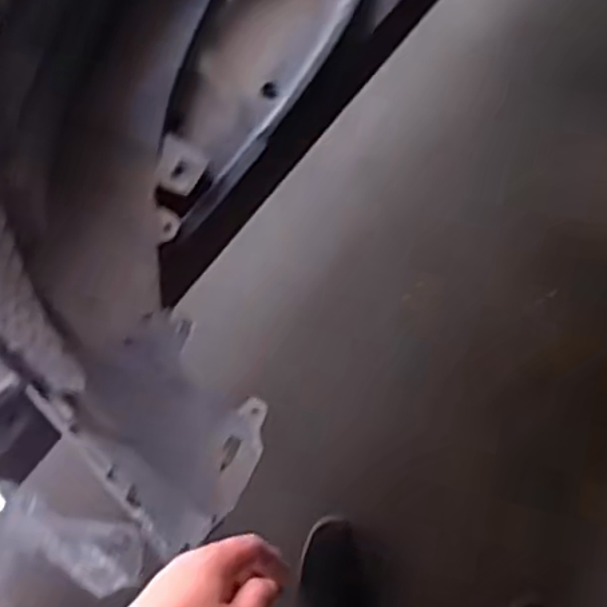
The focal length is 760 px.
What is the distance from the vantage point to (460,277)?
1495 millimetres

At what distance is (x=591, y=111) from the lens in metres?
1.480

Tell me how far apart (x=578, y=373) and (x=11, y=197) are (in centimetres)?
109.3

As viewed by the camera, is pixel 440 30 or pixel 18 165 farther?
pixel 440 30

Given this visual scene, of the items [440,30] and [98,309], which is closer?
[98,309]

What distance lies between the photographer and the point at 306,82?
3.102 ft

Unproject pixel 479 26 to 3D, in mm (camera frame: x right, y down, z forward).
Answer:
(362, -575, 1503)

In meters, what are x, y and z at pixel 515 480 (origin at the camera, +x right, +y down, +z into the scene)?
(0.411, 0.336, 1.466)

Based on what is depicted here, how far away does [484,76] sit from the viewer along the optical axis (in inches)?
58.92

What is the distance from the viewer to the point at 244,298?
1459 millimetres

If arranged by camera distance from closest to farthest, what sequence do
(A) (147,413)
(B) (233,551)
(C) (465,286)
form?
(B) (233,551)
(A) (147,413)
(C) (465,286)

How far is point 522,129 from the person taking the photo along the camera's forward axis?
148.2 cm

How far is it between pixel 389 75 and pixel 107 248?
32.58 inches

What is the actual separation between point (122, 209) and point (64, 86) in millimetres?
166

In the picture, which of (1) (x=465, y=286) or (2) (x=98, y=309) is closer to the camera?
(2) (x=98, y=309)

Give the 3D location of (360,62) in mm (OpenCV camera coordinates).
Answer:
(78, -332, 1006)

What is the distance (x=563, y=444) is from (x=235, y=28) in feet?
3.257

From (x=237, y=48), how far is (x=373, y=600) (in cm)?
87.9

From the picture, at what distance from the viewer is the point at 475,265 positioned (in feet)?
4.915

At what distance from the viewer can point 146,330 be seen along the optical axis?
875mm

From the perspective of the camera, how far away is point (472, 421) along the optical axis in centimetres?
149.1

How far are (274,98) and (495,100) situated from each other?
708mm

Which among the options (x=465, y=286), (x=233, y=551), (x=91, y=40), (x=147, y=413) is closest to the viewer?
(x=233, y=551)
